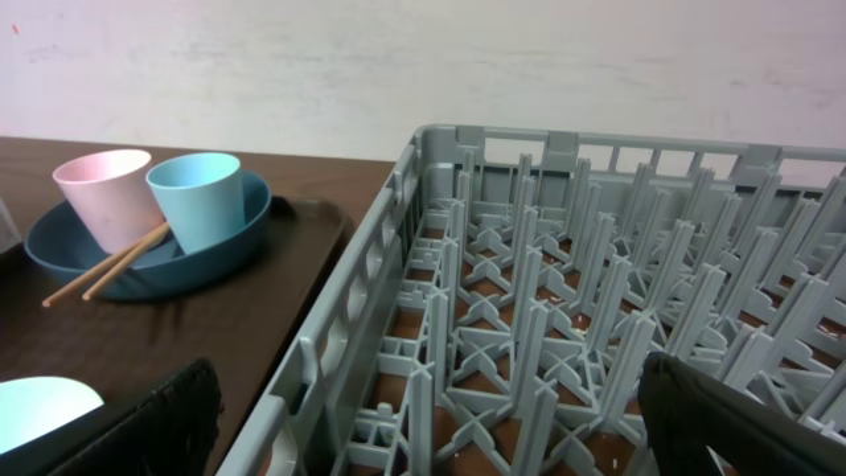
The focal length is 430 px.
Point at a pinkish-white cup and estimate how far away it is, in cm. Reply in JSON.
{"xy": [122, 210], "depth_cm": 37.3}
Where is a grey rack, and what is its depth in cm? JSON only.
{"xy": [465, 361], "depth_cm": 28.8}
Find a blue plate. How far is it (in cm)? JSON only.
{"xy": [168, 271], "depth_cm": 33.6}
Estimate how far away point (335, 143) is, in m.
0.618
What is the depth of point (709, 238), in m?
0.371
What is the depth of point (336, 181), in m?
0.559
